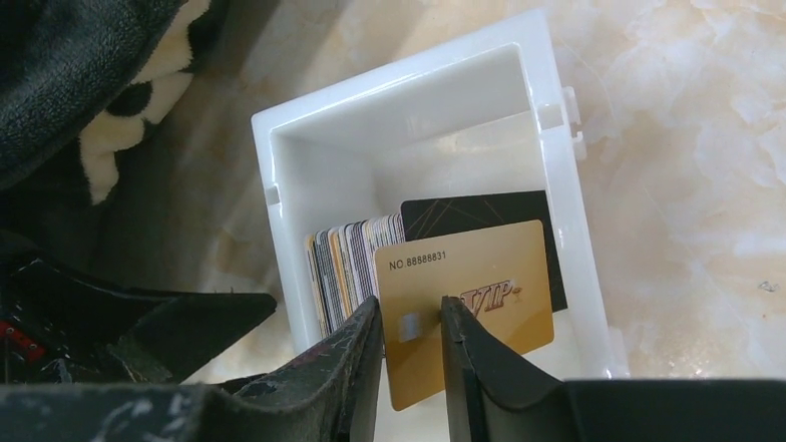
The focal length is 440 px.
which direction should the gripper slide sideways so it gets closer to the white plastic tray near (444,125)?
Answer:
right
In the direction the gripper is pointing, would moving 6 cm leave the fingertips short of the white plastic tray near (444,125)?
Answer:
yep
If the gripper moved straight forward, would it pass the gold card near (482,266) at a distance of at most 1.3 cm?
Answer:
nope
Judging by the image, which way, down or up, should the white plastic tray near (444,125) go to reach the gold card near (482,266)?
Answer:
down
